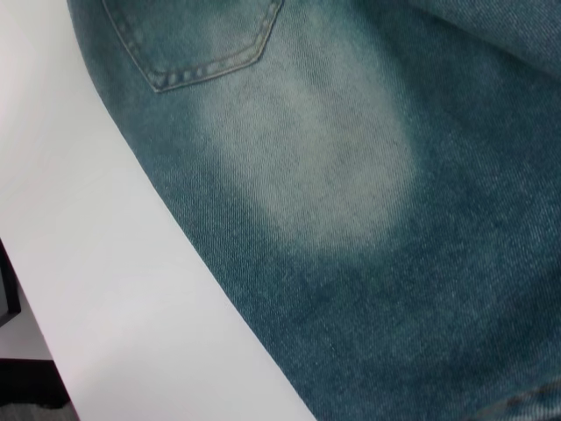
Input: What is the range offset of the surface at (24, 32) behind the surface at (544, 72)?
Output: 182 millimeters
